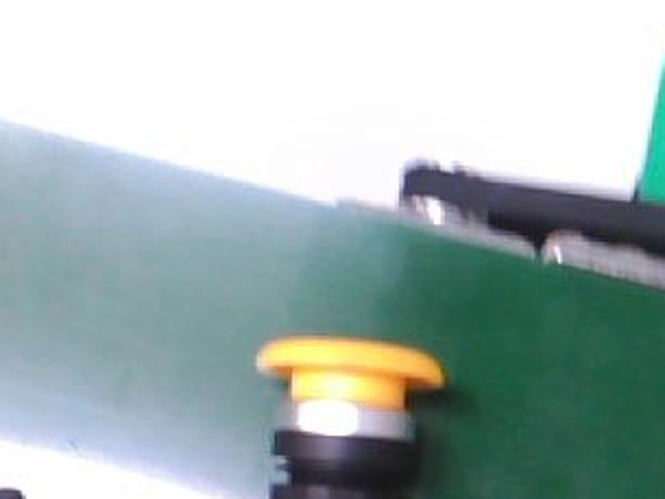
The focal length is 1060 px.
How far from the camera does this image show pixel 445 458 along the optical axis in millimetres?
231

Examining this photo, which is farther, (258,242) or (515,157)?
(515,157)

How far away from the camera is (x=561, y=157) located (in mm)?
313

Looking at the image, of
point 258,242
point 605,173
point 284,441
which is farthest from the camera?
point 605,173

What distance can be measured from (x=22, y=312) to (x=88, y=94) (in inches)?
4.05

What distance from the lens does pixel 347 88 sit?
325mm

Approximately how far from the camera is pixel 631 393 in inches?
9.20

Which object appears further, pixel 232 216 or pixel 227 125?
pixel 227 125

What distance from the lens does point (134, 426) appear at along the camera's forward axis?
0.767 ft

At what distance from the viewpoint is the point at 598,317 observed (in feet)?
0.783

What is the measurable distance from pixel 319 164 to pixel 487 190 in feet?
0.201

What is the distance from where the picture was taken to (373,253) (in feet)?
0.801

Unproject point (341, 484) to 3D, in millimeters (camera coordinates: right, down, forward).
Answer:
(2, 47, 212)

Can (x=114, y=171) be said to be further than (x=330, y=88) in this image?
No

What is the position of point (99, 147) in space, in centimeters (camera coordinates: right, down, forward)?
(-5.4, -2.4, 25.3)

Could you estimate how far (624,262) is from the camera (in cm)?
24.8

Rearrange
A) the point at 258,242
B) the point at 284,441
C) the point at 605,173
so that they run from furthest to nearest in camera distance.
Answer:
1. the point at 605,173
2. the point at 258,242
3. the point at 284,441

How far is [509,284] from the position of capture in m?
0.241

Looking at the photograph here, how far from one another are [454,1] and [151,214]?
13.5 centimetres

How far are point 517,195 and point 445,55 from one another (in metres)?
0.073

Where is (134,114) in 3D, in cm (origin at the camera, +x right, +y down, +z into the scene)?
(-5.9, -4.0, 32.2)

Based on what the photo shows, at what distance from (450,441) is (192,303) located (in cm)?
6.5

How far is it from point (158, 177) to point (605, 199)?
0.110m
